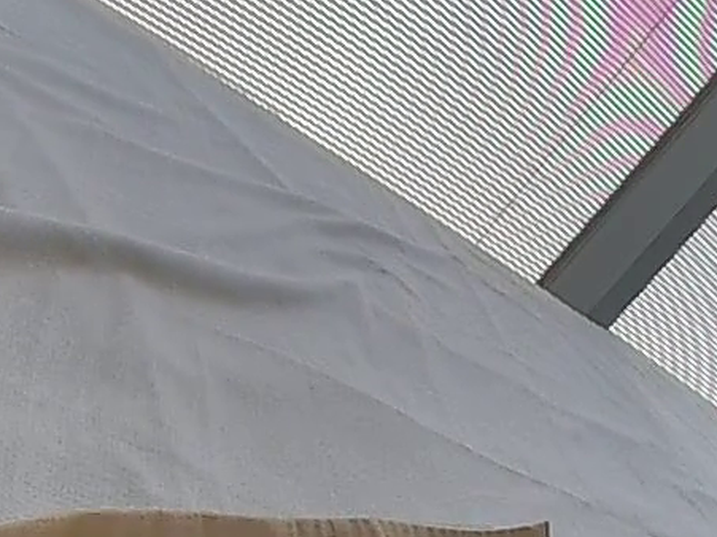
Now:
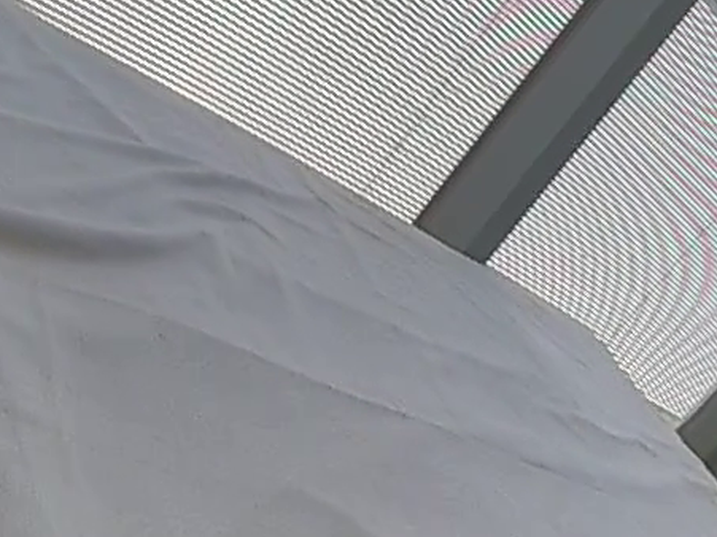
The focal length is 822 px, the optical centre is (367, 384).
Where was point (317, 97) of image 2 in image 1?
[445, 156]
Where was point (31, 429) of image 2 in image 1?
[190, 476]
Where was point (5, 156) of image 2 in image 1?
[157, 197]
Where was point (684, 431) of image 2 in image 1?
out of view
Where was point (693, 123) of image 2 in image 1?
out of view
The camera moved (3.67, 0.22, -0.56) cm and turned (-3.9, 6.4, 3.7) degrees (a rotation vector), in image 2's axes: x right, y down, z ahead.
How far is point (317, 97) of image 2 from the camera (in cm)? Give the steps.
Match in image 1: (445, 156)
Lens distortion: too large to triangulate
Depth by eye ≈ 133.1 cm
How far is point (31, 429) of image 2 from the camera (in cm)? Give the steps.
Match in image 1: (190, 476)
Lens distortion: too large to triangulate
Depth by eye ≈ 36.4 cm
